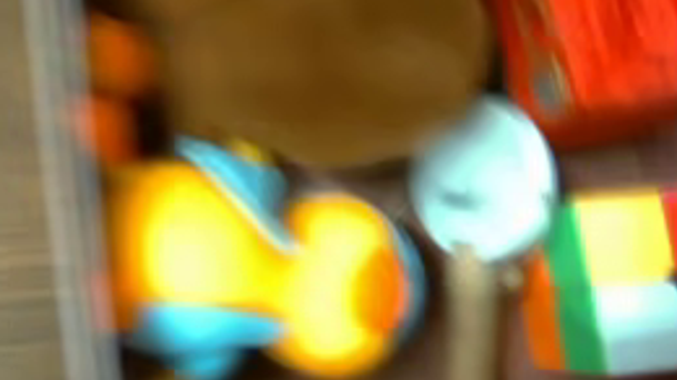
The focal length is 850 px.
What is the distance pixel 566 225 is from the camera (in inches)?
10.22

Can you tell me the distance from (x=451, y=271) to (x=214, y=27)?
0.112 meters

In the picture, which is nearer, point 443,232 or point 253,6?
point 253,6

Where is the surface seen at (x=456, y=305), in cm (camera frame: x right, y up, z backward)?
(3.6, -3.6, -27.9)

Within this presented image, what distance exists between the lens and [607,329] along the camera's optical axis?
248mm

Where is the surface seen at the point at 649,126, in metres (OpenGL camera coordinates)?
(0.094, 0.020, -0.284)

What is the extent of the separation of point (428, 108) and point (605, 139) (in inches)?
3.29

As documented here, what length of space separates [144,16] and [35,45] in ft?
0.211

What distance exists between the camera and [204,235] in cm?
22.0

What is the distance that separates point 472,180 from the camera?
0.263 m

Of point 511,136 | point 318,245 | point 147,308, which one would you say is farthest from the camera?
point 511,136

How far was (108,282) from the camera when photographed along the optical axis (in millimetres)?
207

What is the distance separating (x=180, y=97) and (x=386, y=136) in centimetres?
5.8

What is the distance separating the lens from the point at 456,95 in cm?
23.5

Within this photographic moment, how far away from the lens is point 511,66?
0.843 feet

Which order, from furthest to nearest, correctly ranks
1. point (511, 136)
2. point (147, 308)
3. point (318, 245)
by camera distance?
point (511, 136)
point (318, 245)
point (147, 308)

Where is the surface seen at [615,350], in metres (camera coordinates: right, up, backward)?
(0.074, -0.043, -0.249)

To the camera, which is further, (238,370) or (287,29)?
(238,370)

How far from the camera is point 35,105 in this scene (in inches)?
10.85

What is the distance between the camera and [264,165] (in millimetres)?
240

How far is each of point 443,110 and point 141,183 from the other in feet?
0.272

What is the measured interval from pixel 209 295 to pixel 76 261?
0.039m
